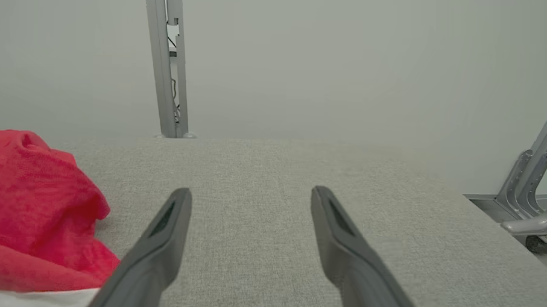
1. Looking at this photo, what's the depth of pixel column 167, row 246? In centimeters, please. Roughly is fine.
approximately 8 centimeters
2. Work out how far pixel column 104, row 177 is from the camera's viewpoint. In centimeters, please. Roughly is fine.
approximately 30 centimeters
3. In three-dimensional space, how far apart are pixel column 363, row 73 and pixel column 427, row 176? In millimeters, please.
approximately 388 millimeters
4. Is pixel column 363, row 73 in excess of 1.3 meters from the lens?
no
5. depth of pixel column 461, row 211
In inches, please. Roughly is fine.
approximately 14 inches
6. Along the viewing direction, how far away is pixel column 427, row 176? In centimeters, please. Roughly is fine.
approximately 42 centimeters
